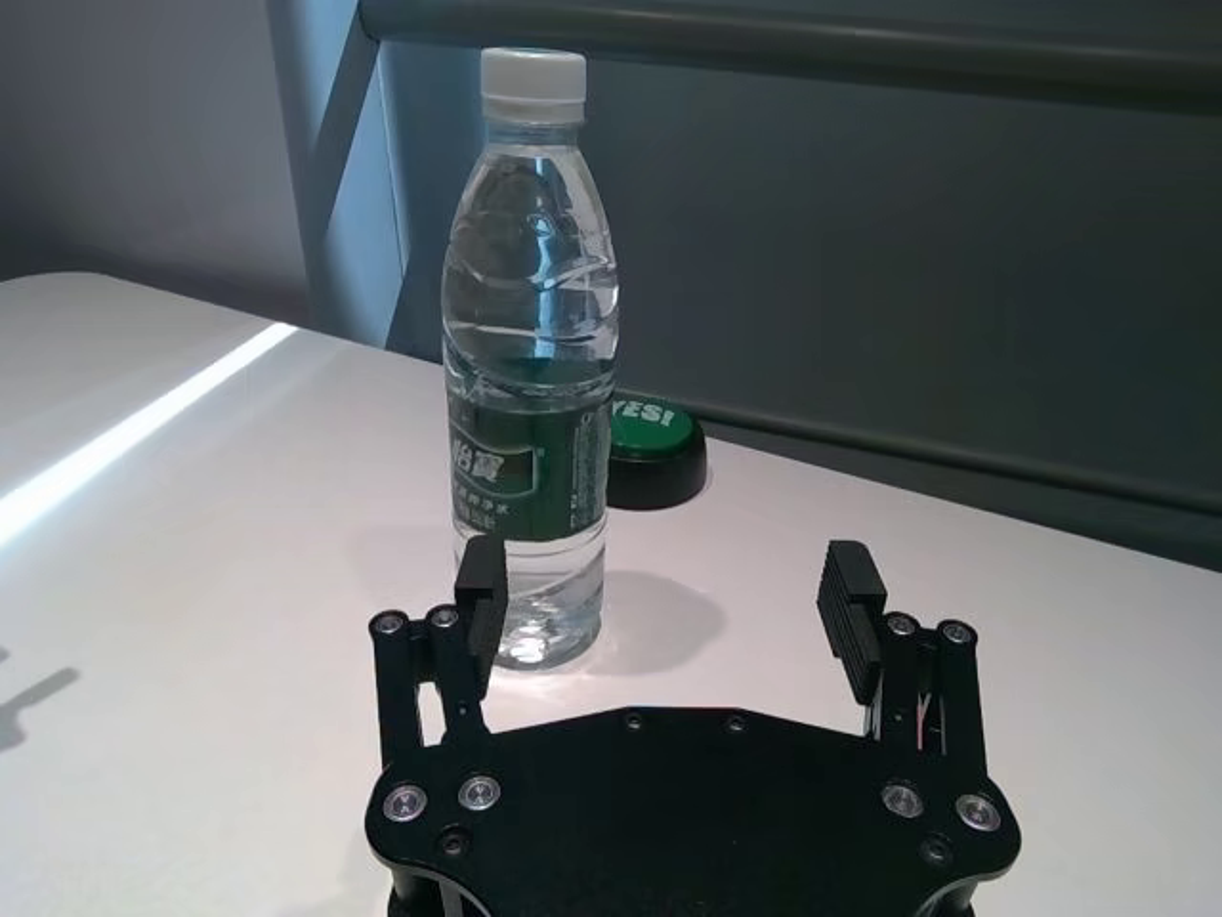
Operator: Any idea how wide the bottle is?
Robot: 0.058 meters
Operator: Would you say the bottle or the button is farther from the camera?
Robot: the button
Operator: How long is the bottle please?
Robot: 0.223 meters
